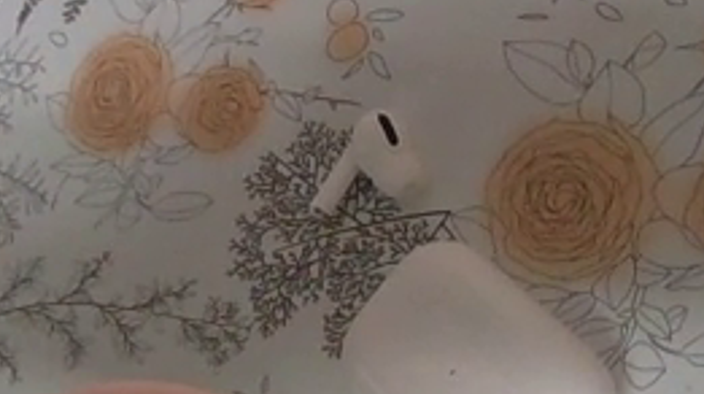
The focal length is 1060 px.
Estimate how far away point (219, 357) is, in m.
0.28
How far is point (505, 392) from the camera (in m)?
0.22
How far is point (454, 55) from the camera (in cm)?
27.5
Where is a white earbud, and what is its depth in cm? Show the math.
Pixel: (378, 155)
Edges: (343, 157), (406, 193)
Apparent size = sqrt((406 - 343)^2 + (193 - 157)^2) = 73 px
Actual size: about 1.9 cm
Depth = focal length * actual size / apparent size = 1060 * 1.9 / 73 = 27.6 cm
